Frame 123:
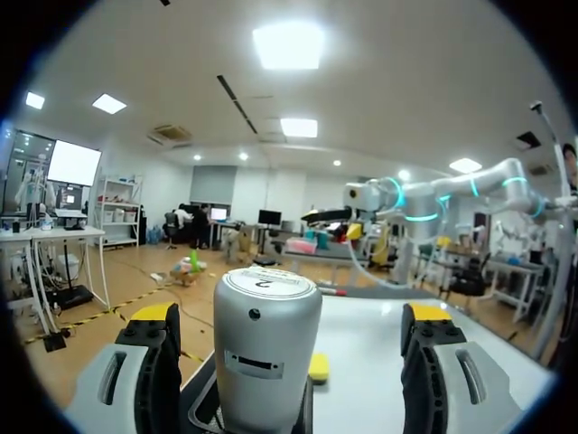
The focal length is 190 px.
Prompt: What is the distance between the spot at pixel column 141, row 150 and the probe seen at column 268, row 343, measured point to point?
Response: approximately 5.33 meters

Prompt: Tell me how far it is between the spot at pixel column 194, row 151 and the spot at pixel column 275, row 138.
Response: approximately 2.18 meters

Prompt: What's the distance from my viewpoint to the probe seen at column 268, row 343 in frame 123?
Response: approximately 0.06 meters

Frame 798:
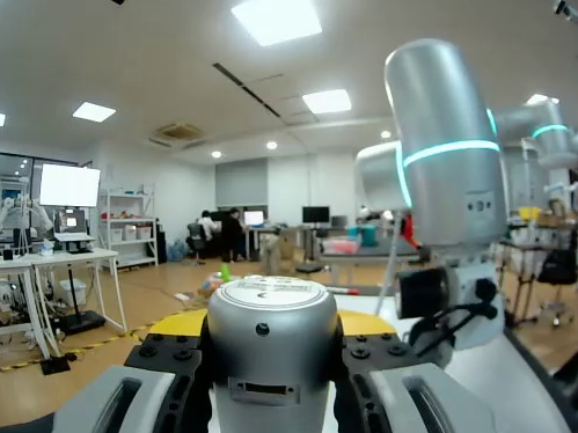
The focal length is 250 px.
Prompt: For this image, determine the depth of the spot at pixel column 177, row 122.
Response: approximately 3.52 meters

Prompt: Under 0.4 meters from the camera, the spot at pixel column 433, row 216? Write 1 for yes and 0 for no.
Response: 1

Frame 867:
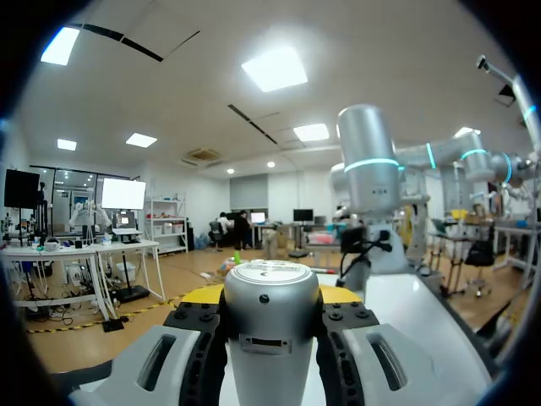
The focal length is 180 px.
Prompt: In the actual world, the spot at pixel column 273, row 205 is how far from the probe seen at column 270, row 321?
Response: approximately 5.29 meters

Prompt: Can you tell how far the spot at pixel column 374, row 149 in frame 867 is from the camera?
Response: approximately 0.24 meters

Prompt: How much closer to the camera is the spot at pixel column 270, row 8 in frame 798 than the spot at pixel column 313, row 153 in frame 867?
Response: 2.80 meters

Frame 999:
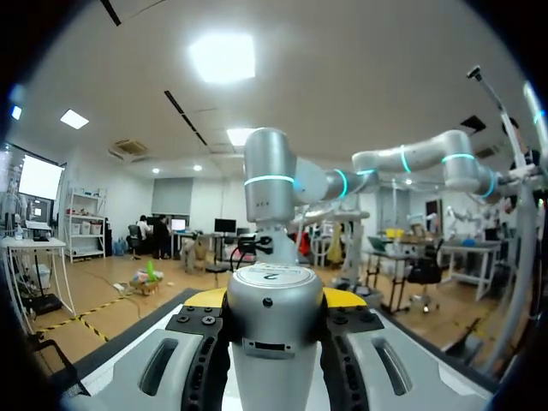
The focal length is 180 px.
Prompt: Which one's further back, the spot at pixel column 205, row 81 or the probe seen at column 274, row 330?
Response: the spot at pixel column 205, row 81

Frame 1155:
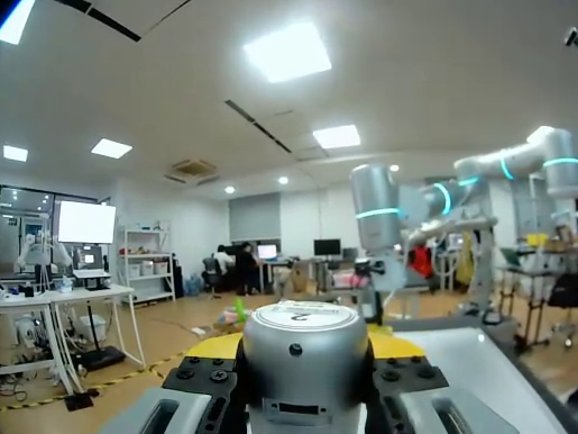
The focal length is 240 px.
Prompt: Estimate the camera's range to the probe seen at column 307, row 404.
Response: approximately 0.06 meters

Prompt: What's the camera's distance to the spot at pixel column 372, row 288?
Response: approximately 0.48 meters

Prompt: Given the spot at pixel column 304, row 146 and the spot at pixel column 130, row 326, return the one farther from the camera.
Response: the spot at pixel column 304, row 146

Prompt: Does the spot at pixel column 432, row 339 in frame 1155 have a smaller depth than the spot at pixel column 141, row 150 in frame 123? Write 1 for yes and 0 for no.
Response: 1

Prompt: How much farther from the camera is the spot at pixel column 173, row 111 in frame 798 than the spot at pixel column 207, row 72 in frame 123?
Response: 1.55 meters

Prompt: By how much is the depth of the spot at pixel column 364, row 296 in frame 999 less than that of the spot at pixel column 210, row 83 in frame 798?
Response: 0.93 meters

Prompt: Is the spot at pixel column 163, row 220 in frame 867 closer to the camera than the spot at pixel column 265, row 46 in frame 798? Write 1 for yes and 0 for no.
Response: 0

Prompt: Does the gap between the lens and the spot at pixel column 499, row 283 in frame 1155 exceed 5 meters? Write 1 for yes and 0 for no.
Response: 0

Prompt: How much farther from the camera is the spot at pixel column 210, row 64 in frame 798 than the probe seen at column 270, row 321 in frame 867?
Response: 2.07 meters

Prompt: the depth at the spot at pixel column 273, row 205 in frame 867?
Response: approximately 5.36 meters

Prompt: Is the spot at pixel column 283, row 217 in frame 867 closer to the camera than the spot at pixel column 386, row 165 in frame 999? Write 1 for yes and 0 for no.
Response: 0

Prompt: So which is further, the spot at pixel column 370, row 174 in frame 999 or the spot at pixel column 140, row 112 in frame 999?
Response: the spot at pixel column 140, row 112 in frame 999

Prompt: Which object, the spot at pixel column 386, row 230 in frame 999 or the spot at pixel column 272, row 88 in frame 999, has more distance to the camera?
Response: the spot at pixel column 386, row 230 in frame 999

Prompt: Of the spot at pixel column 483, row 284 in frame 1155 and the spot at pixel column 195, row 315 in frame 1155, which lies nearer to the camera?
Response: the spot at pixel column 483, row 284 in frame 1155

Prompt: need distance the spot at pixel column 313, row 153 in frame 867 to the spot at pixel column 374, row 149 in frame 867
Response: approximately 4.18 meters

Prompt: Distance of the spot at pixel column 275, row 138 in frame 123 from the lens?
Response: approximately 3.60 meters

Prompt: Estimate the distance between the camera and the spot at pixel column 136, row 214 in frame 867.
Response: approximately 3.96 meters

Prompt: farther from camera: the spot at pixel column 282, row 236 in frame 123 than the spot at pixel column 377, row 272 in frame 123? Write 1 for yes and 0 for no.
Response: 1

